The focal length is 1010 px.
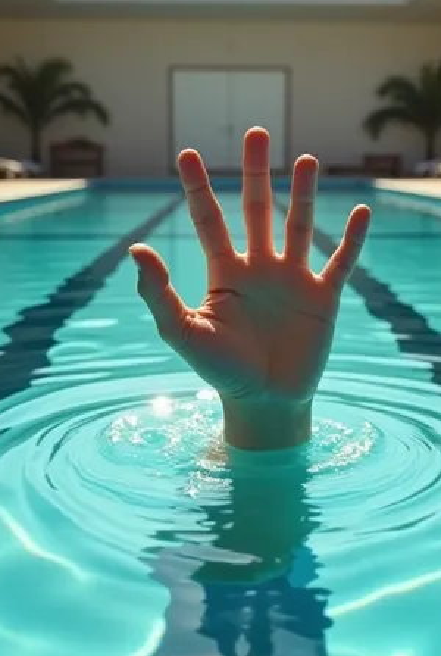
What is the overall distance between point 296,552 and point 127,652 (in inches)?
18.5

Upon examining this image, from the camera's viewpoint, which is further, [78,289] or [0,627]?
[78,289]

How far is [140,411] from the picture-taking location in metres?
2.97

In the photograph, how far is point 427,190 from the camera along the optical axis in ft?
43.1

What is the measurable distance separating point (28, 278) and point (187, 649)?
504 centimetres

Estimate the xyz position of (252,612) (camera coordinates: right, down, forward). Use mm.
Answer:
(53, 473, 1673)

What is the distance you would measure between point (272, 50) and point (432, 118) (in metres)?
3.65

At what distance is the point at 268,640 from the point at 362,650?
0.15 meters

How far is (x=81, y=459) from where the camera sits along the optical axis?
98.2 inches

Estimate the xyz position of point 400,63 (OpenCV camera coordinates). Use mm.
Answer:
(3774, -5530, 21109)

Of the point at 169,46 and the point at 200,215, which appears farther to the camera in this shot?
the point at 169,46

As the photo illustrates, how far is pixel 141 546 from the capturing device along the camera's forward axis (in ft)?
6.39

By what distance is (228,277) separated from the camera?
6.41ft

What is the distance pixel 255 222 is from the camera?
198cm

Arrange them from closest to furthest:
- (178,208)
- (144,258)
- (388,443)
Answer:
(144,258) → (388,443) → (178,208)

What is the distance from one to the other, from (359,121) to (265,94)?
6.83ft

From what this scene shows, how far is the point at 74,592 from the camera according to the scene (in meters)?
1.77

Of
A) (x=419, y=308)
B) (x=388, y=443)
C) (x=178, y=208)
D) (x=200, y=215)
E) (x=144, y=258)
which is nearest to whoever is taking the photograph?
(x=144, y=258)

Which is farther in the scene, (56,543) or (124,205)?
(124,205)

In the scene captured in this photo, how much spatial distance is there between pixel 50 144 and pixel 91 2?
12.4ft

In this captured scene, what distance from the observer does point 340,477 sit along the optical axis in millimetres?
2308

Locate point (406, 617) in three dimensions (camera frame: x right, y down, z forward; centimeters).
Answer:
(31, 48, 166)

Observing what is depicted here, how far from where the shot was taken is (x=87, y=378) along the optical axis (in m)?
3.50
